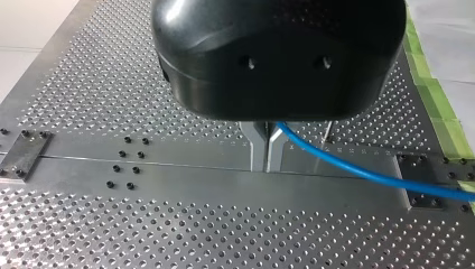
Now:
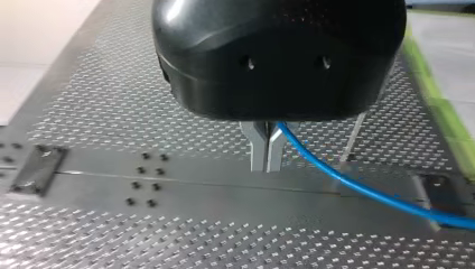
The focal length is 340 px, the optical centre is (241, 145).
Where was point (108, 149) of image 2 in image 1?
[91, 134]
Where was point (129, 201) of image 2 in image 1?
[109, 184]
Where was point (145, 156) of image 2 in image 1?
[127, 140]
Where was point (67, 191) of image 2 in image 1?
[51, 174]
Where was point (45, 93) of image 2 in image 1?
[33, 79]
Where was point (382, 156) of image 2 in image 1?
[364, 137]
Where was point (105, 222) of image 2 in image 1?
[86, 204]
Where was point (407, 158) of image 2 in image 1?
[387, 139]
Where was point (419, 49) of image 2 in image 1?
[412, 27]
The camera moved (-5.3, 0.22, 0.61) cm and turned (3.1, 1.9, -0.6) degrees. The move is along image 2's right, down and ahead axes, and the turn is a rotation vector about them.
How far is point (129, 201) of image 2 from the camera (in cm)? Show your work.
In image 1: (109, 184)
Lens distortion: small
Corrected for the turn = (109, 184) rotated by (-3.1, -1.9, 0.6) degrees = (94, 202)
Disparity in x = 94 − 129 = -35 px
Pixels from centre = 94 − 241 = -147 px
Depth = (focal length × move right − pixels from centre × move ahead) / disparity = (340 × (-5.3) − (-147) × 0.61) / (-35) = (-1802 − (-89.67)) / (-35) = -1712.33 / (-35) = 48.9 cm
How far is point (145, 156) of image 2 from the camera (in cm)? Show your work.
In image 1: (127, 140)
Lens distortion: small
Corrected for the turn = (127, 140) rotated by (-3.1, -1.9, 0.6) degrees = (114, 157)
Disparity in x = 114 − 145 = -31 px
Pixels from centre = 114 − 241 = -127 px
Depth = (focal length × move right − pixels from centre × move ahead) / disparity = (340 × (-5.3) − (-127) × 0.61) / (-31) = (-1802 − (-77.47)) / (-31) = -1724.53 / (-31) = 55.6 cm
